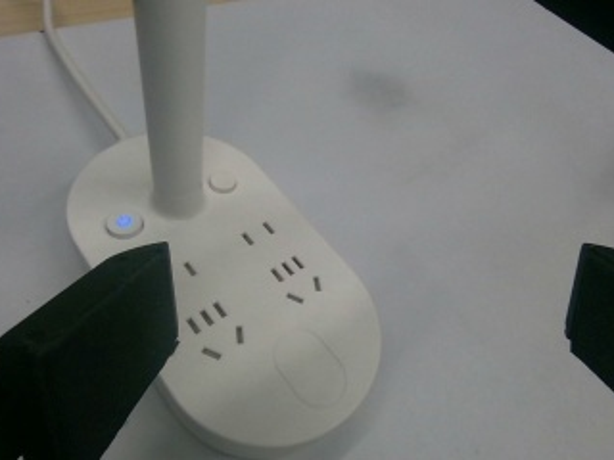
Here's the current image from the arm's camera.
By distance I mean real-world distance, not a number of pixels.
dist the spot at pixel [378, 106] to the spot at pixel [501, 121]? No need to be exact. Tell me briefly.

~5 in

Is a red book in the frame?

no

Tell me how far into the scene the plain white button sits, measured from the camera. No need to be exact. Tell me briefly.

9 in or so.

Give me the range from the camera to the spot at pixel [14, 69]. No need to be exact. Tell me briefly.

Estimated at 11 in.

